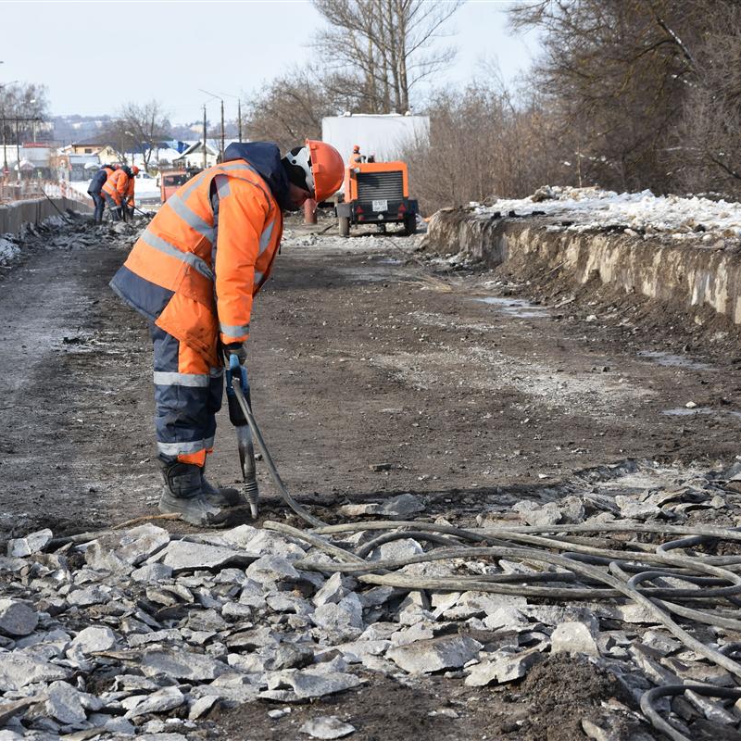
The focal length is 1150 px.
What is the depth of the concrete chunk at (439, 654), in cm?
391.8
